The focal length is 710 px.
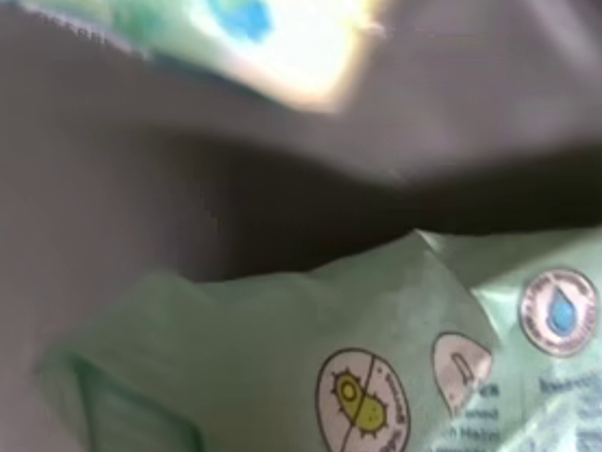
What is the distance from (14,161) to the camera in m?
0.122

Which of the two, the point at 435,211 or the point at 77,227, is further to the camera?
the point at 435,211

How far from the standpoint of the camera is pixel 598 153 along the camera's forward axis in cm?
15.2

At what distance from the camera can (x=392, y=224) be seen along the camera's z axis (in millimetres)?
146

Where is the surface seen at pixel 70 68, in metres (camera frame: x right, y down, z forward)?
(-0.040, -0.027, 0.123)

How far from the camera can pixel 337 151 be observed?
0.463ft

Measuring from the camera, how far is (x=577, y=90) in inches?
5.85

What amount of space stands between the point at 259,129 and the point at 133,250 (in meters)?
0.033

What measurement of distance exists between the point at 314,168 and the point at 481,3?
4.5 centimetres

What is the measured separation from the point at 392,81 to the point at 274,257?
0.041m

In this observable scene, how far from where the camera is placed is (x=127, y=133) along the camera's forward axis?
0.128 m

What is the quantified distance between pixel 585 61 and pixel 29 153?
0.109 meters

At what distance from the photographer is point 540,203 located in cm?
15.3

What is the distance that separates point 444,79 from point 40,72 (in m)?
0.076

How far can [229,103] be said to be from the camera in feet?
0.439

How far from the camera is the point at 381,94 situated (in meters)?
0.141

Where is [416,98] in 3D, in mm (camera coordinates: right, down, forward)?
(22, -25, 142)

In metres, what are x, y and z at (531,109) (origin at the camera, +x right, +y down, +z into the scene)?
(0.046, -0.023, 0.148)
